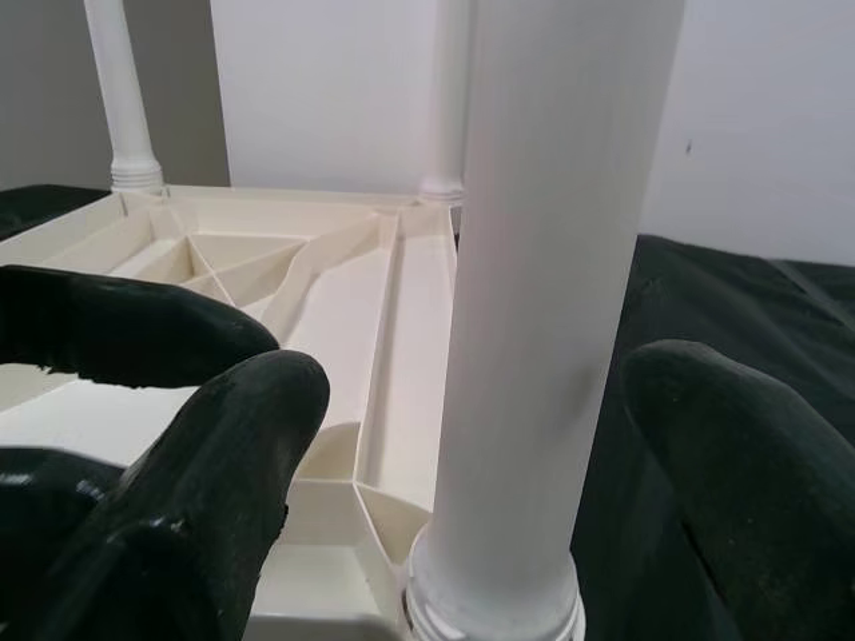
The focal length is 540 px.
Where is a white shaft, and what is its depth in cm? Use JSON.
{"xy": [571, 74], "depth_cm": 8.5}
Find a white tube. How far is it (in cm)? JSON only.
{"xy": [446, 127], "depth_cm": 50.7}
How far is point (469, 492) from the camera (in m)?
0.12
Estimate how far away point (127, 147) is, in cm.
51.9
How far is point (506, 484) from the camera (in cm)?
11.2
